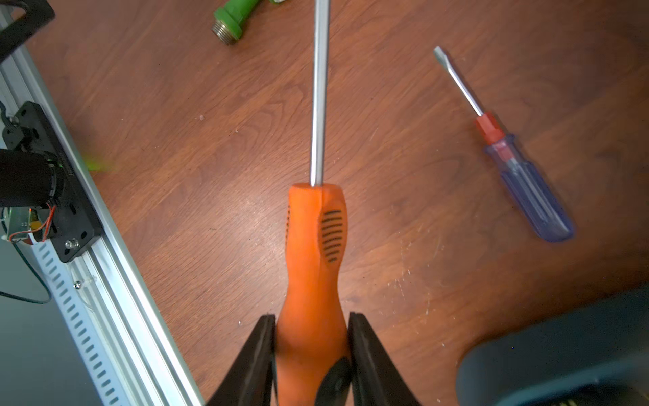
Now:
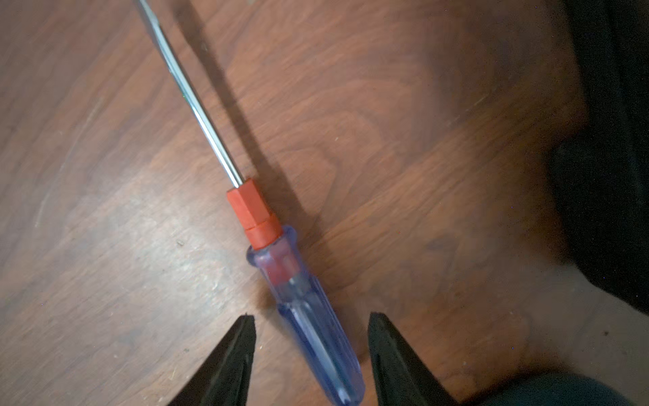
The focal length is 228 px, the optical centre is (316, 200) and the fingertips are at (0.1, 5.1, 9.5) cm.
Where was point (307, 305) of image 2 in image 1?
[522, 173]
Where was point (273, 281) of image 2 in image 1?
[502, 158]
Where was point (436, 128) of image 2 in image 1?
[598, 85]
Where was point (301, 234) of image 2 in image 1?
[514, 139]
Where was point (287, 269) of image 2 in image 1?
[509, 153]
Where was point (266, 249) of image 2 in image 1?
[496, 143]
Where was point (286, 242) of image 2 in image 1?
[506, 141]
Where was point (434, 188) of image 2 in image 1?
[599, 119]
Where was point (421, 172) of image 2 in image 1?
[589, 109]
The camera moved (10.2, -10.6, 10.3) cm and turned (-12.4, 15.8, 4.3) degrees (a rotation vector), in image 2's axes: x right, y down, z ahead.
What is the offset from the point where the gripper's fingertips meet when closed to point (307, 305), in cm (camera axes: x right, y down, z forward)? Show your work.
Match in image 1: (522, 173)
Lens distortion: small
Without the rotation = (522, 173) rotated by (12.4, -15.8, -4.3) degrees = (432, 119)
Shift in y = 119 - 305 = -186 px
Pixels from centre = 119 - 200 = -81 px
Depth = (focal length × move down - pixels from centre × move ahead) / shift = (228 × (-10.6) - (-81) × 10.3) / (-186) = (-2416.8 - (-834.3)) / (-186) = -1582.5 / (-186) = 8.5 cm
Right of the camera ≈ -0.3 cm
Down from the camera ≈ 3.7 cm
Offset = (right, down, depth) - fingertips = (-0.3, 3.7, 8.5) - (0.1, 5.1, 9.5) = (-0.4, -1.4, -1.0) cm
Is that point where the fingertips would close? maybe
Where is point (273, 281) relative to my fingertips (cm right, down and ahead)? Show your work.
Match in image 1: (502, 158)
Lens distortion: small
Without the rotation = (502, 158) rotated by (12.4, -15.8, -4.3) degrees = (418, 105)
Shift in y = 105 - 281 = -176 px
Pixels from centre = 105 - 200 = -95 px
Depth = (focal length × move down - pixels from centre × move ahead) / shift = (228 × (-10.6) - (-95) × 10.3) / (-176) = (-2416.8 - (-978.5)) / (-176) = -1438.3 / (-176) = 8.2 cm
Right of the camera ≈ -1.5 cm
Down from the camera ≈ 2.7 cm
Offset = (right, down, depth) - fingertips = (-1.5, 2.7, 8.2) - (0.1, 5.1, 9.5) = (-1.6, -2.4, -1.3) cm
Is that point where the fingertips would close? no
